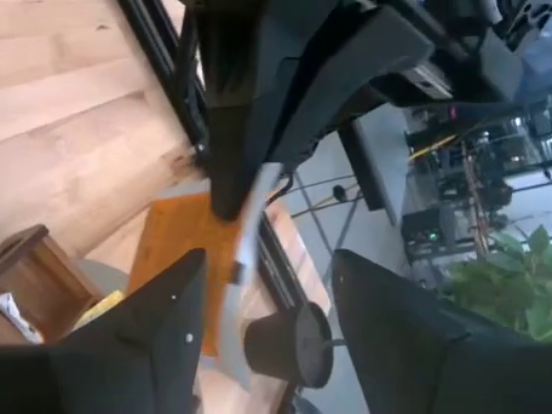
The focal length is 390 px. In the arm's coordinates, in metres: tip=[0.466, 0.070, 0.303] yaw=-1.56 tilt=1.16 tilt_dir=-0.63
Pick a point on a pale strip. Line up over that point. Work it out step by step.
Pale strip: at (251, 220)
Spot straight below the gripper: (243, 271)
Gap right in the picture: about 0.000 m
Gap up in the picture: about 0.015 m
Picture right, in the arm's axes = (cos(yaw), sin(yaw)) = (cos(-1.56), sin(-1.56)) = (0.011, -1.000)
Picture up, in the arm's axes = (-sin(yaw), cos(yaw)) = (1.000, 0.011)
Move = gap right * picture right + gap up * picture up = 0.000 * (0.011, -1.000) + 0.015 * (1.000, 0.011) = (0.015, 0.000) m
Goal = tip + move = (0.466, 0.070) + (0.015, 0.000) = (0.481, 0.070) m
Distance to move = sqrt(0.015^2 + 0.000^2) = 0.015 m
Already lined up (within 0.02 m)? 0.015 < 0.02, so yes
